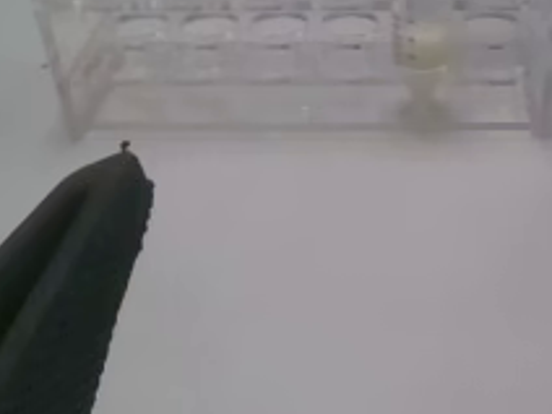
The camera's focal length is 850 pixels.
pixel [272, 186] depth estimate - 38.8 centimeters
distance to pixel [162, 193] minus distance to pixel [501, 253] - 5.5 centimeters
point-to-point distance pixel [324, 3]–pixel [178, 157] - 9.9 centimeters
distance pixel [501, 253] to pixel [316, 24] - 13.9 centimeters
